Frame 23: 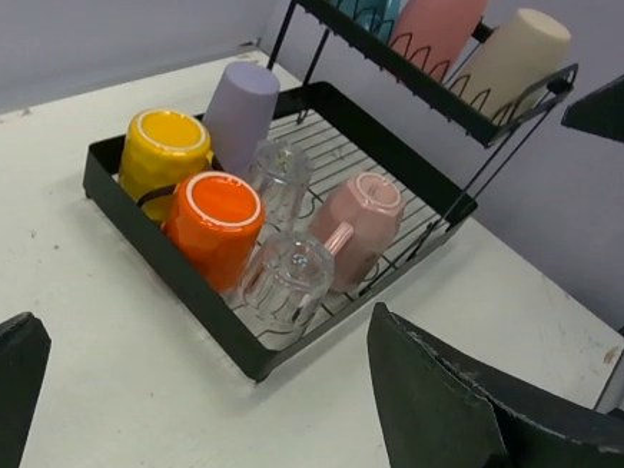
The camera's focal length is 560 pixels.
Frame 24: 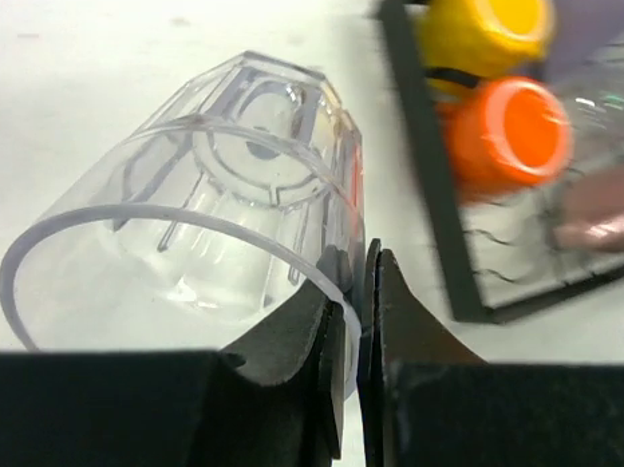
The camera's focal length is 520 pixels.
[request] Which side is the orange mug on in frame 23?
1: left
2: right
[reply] 1
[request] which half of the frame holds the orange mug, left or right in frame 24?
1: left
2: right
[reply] 2
